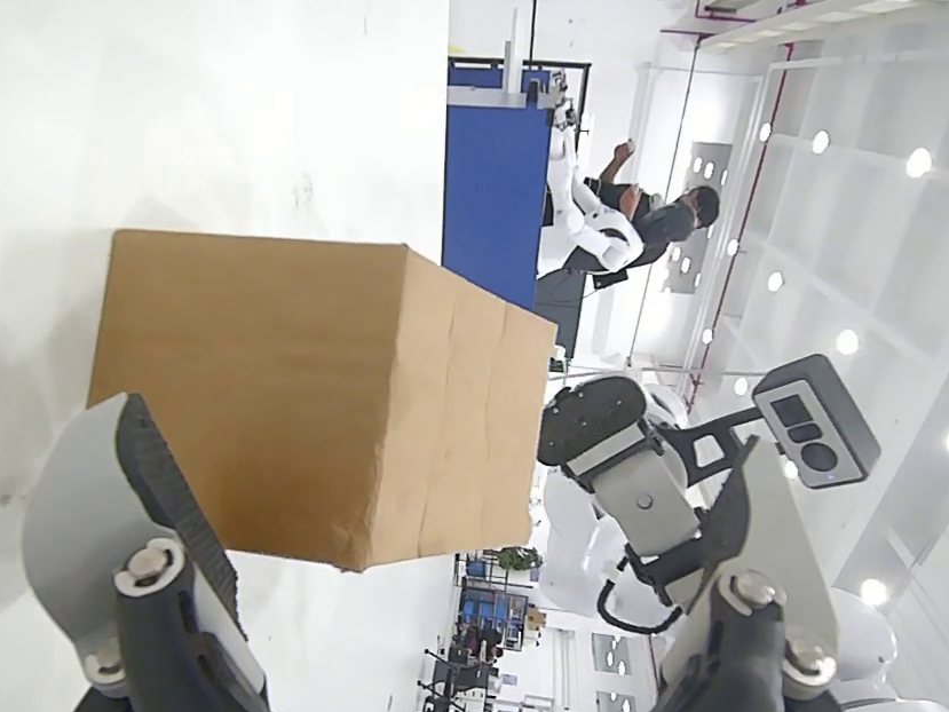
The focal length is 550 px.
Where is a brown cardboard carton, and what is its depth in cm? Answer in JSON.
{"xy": [343, 404], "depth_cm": 13.6}
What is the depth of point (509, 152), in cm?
108.6
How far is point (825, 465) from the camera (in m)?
0.284
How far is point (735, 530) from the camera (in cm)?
9.8
